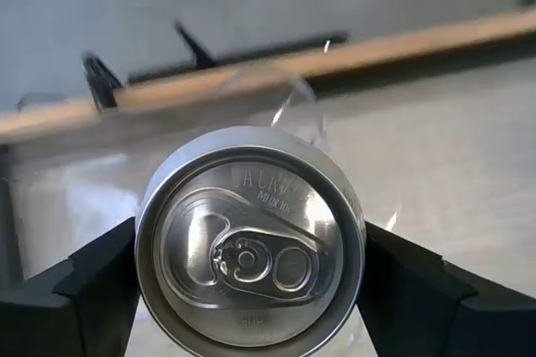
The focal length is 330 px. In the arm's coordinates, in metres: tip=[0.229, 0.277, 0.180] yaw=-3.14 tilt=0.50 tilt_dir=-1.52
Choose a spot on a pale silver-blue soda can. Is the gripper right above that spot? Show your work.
Pale silver-blue soda can: at (249, 240)
Spot straight below the gripper: (249, 234)
Gap right in the image ≈ -0.002 m
Gap up in the image ≈ -0.001 m
Image right, in the arm's axes = (cos(yaw), sin(yaw)) = (cos(-3.14), sin(-3.14)) = (-1.000, -0.002)
Image up, in the arm's axes = (-sin(yaw), cos(yaw)) = (0.002, -1.000)
Move = gap right × image right + gap up × image up = -0.002 × (-1.000, -0.002) + (-0.001) × (0.002, -1.000) = (0.002, 0.001) m
New position = tip + move = (0.229, 0.277) + (0.002, 0.001) = (0.231, 0.278) m
Distance to move = √(0.002² + 0.001²) = 0.002 m
Lined up (within 0.02 m)? 0.002 < 0.02, so yes
